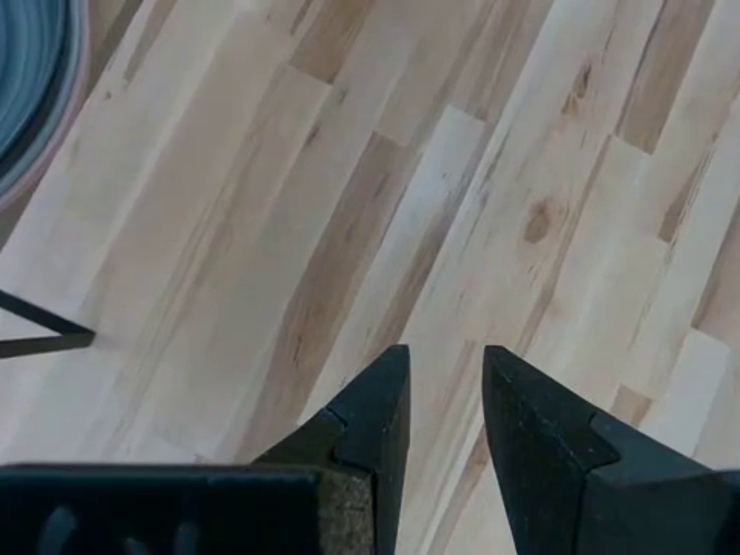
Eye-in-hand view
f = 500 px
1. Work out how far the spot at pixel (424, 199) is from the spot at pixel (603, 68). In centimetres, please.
19.6
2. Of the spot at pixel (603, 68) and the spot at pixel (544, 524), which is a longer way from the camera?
spot at pixel (603, 68)
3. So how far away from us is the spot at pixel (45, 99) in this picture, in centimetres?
20.6
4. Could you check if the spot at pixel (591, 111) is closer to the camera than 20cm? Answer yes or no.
no
